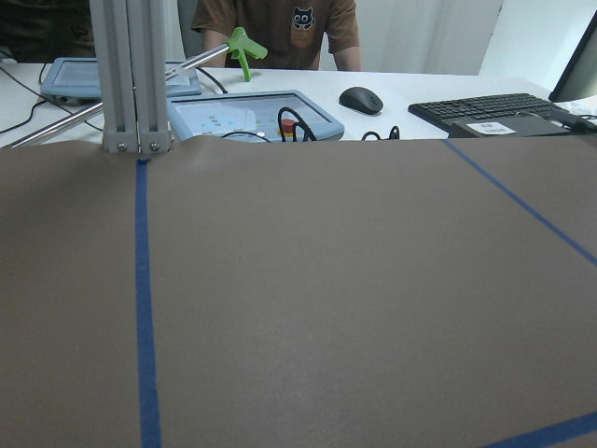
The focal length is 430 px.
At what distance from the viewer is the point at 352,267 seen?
13.83 inches

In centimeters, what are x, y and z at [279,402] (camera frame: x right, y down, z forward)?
(-1.1, 10.0, 24.5)

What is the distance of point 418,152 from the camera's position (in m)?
0.554

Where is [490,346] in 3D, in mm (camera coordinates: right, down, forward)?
(131, 83, 297)

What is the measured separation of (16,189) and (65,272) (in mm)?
134

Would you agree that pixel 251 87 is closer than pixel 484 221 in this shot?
No

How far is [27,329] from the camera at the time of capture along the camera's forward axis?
0.266 meters

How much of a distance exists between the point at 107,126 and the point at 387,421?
0.383m

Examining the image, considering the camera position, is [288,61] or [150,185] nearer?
[150,185]

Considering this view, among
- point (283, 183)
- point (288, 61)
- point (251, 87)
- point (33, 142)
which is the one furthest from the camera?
point (288, 61)

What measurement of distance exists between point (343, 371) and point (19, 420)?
177 millimetres

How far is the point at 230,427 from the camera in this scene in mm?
229

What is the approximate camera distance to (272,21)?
4.174 feet

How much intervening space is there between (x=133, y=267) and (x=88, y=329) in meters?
0.062

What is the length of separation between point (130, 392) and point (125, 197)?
208 millimetres

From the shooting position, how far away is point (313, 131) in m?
0.764

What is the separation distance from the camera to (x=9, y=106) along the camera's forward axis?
31.21 inches

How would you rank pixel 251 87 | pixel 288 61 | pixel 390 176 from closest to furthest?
pixel 390 176, pixel 251 87, pixel 288 61

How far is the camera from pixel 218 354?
267 millimetres

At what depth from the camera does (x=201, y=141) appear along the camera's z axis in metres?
0.505

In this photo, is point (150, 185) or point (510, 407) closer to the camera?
point (510, 407)

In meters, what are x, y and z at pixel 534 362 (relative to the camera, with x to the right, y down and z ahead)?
(0.158, 0.092, 0.289)

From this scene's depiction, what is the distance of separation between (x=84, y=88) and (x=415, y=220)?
701mm
